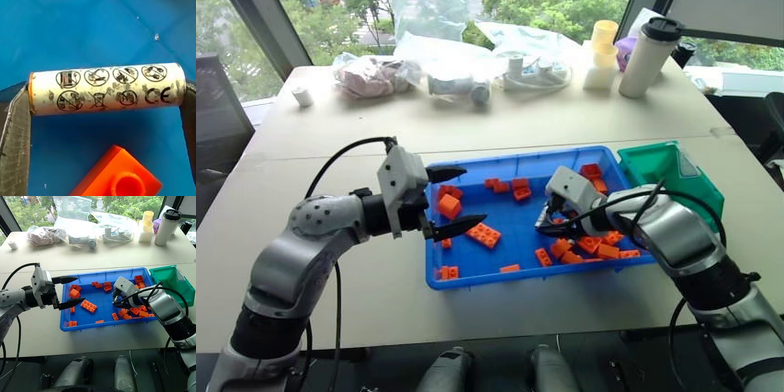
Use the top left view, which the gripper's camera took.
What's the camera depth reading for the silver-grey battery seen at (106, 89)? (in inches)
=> 3.7 inches
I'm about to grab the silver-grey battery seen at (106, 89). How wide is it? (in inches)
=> 0.5 inches
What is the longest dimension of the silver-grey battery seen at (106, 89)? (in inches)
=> 1.9 inches
